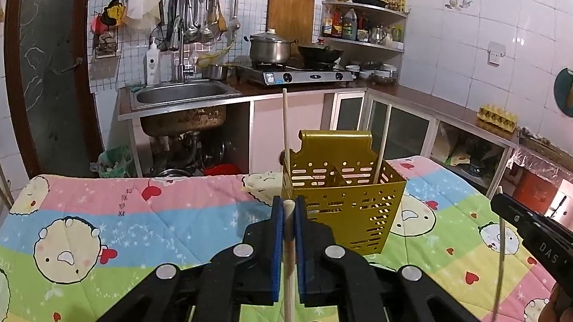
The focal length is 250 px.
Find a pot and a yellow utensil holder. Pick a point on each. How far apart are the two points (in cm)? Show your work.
Pot: pixel (269, 48), depth ≈ 131.2 cm
Yellow utensil holder: pixel (331, 170), depth ≈ 35.1 cm
Offset across the image ≈ 59.5 cm
Depth offset = 131.2 − 35.1 = 96.1 cm
Distance = √(offset across the image² + depth offset²) = √(59.5² + 96.1²) = 113.0 cm
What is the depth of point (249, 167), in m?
1.319
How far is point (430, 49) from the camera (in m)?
1.694
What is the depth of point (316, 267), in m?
0.070
